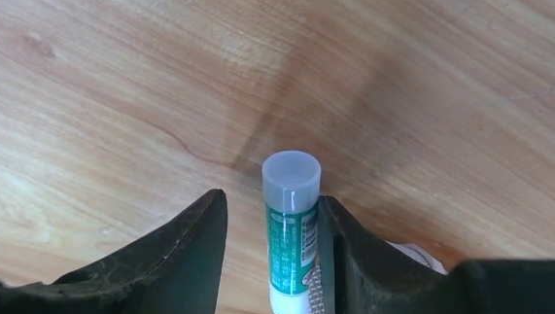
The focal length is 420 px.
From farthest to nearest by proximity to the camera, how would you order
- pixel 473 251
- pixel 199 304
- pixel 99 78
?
pixel 473 251
pixel 99 78
pixel 199 304

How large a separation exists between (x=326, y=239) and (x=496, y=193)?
81 millimetres

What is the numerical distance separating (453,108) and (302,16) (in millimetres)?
57

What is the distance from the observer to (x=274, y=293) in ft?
0.56

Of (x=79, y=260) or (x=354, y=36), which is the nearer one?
(x=354, y=36)

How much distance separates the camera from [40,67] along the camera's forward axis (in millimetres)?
133

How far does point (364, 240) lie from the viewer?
9.7cm

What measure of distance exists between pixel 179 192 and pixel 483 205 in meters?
0.12

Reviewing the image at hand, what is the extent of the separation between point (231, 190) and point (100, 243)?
0.07 metres

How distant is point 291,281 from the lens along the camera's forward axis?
0.16 meters

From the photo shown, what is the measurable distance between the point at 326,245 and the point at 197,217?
0.121 ft

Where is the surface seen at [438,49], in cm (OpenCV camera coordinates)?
(4.7, -3.2, 12.1)

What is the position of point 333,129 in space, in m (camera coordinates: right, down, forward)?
(0.019, -0.009, 0.141)

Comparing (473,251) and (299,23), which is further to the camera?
(473,251)

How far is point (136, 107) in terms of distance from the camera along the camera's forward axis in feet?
0.46

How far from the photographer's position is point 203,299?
0.11 metres

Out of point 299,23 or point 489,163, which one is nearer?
point 299,23

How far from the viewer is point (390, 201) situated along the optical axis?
0.527ft

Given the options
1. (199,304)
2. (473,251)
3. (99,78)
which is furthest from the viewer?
(473,251)

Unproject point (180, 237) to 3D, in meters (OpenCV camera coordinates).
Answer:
(-0.023, 0.020, 0.102)

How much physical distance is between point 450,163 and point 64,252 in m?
0.17

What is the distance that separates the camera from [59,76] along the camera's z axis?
135mm

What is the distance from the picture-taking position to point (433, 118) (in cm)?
13.6
